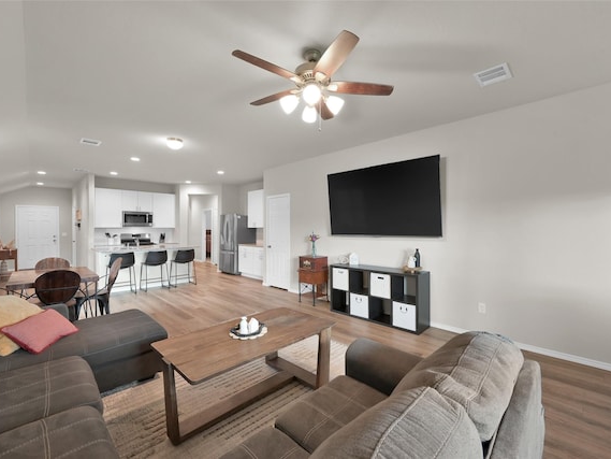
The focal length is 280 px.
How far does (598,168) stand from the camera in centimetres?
261

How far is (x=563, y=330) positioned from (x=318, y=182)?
3850mm

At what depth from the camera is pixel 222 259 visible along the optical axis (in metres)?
8.16

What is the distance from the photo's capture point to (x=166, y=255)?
608cm

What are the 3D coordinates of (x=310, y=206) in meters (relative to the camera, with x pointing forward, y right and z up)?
(5.33, 0.11, 0.43)

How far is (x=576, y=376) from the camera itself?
2448 mm

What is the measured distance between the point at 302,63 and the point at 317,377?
97.3 inches

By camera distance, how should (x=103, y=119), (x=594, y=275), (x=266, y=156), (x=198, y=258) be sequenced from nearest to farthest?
1. (x=594, y=275)
2. (x=103, y=119)
3. (x=266, y=156)
4. (x=198, y=258)

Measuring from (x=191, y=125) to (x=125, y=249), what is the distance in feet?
11.2

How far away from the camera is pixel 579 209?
8.89ft

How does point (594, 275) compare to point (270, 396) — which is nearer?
point (270, 396)

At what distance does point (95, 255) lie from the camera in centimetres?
590

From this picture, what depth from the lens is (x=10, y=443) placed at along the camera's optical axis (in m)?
1.17

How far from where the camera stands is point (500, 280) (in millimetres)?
3169

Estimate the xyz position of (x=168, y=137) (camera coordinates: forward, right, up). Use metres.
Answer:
(4.06, -1.94, 1.31)

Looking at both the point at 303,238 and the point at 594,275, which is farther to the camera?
the point at 303,238

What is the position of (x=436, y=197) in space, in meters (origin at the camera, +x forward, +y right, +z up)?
(3.58, 1.68, 0.41)

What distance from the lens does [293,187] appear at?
5.68 meters

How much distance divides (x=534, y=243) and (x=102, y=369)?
13.6ft

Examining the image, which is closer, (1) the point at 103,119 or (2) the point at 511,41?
(2) the point at 511,41

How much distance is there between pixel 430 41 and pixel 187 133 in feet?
10.4

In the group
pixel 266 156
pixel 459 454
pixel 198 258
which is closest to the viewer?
pixel 459 454

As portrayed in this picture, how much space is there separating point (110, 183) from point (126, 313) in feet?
20.7
